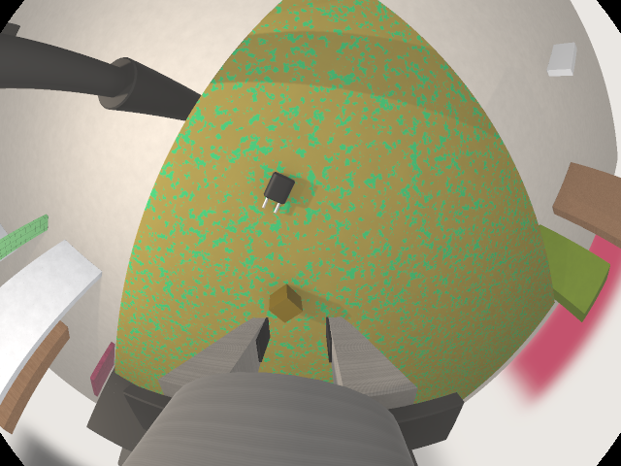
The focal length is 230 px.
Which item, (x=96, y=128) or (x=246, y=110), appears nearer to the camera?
(x=246, y=110)

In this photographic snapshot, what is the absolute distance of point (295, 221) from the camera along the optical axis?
1.163ft

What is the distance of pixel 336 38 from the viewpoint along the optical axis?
0.831 feet

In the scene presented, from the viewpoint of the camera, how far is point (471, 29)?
0.716 metres

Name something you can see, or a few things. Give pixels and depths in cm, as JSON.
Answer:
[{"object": "plug", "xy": [278, 189], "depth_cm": 31.5}, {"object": "block", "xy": [285, 303], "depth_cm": 36.1}]

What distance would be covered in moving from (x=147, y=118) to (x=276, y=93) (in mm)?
919

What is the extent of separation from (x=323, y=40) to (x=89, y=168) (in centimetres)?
132.2

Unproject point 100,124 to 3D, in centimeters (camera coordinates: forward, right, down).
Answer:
(72.4, -107.0, -55.1)

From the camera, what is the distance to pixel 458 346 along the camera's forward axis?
56.8 centimetres

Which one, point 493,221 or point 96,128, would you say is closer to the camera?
point 493,221

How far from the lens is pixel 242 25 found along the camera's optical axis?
0.678m

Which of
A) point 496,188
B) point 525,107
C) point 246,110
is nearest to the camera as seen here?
point 246,110

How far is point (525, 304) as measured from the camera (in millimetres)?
576

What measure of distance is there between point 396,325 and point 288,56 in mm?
561

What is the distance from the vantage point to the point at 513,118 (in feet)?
3.089

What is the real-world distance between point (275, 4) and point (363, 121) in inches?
37.28

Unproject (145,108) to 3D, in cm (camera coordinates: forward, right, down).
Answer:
(29.6, -29.9, -22.5)

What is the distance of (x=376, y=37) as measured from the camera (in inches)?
10.04
